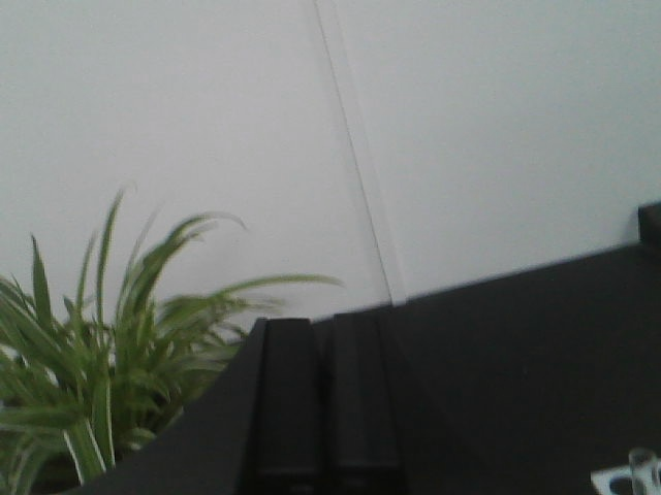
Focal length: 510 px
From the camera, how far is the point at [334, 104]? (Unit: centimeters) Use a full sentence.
Relative to the camera, the point at [334, 104] sits at a depth of 81.1 cm.
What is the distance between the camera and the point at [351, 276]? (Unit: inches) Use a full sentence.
Measured from the camera, the point at [351, 276] is 35.2 in away.
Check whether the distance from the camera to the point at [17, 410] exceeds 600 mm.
No
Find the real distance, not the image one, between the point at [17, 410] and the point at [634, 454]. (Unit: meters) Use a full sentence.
The point at [634, 454] lies at a distance from the point at [17, 410] of about 0.489 m.
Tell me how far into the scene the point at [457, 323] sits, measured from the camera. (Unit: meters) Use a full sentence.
The range from the camera to the point at [457, 323] is 0.794 m.
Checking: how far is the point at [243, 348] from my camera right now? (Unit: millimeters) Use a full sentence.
Relative to the camera, the point at [243, 348] sits at a depth of 102 mm.
